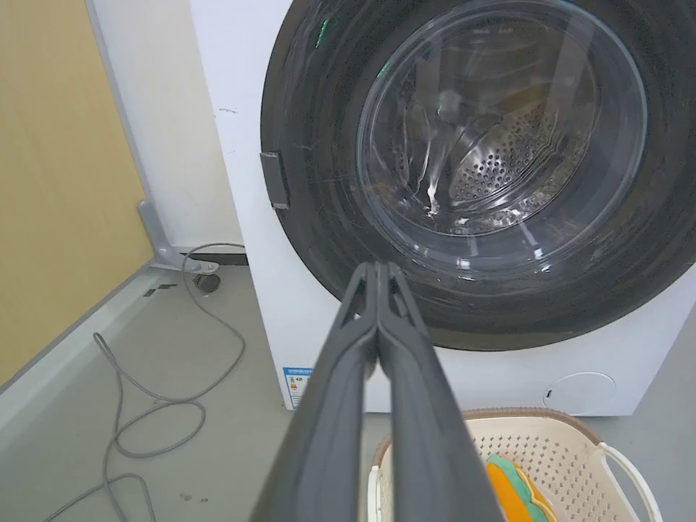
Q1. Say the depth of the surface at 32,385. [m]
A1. The depth is 0.779 m.

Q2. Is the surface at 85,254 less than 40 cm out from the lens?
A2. No.

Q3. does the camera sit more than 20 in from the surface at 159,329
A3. Yes.

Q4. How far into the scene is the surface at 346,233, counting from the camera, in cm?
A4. The camera is 43.0 cm from the surface at 346,233.

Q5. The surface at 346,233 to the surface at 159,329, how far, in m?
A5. Around 0.730 m.

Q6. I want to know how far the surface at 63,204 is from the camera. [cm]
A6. It's about 80.5 cm away.

